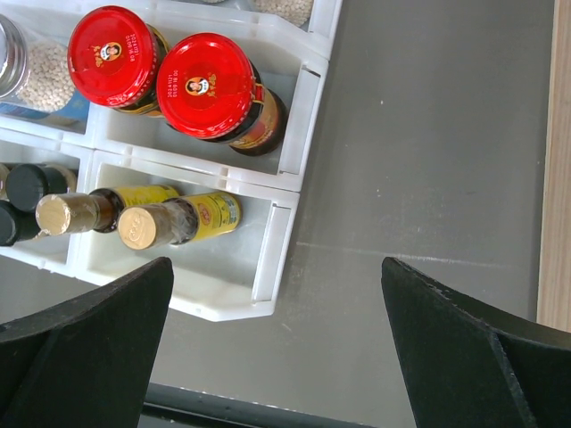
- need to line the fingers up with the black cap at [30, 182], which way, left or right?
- From the hand's current position, the black cap at [30, 182] is to the left.
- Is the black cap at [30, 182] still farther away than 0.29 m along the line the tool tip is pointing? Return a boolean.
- False
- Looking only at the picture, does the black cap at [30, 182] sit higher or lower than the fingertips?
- The black cap at [30, 182] is higher in the picture.
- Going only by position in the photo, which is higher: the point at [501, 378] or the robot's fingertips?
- In the photo, the robot's fingertips appear higher than the point at [501, 378].
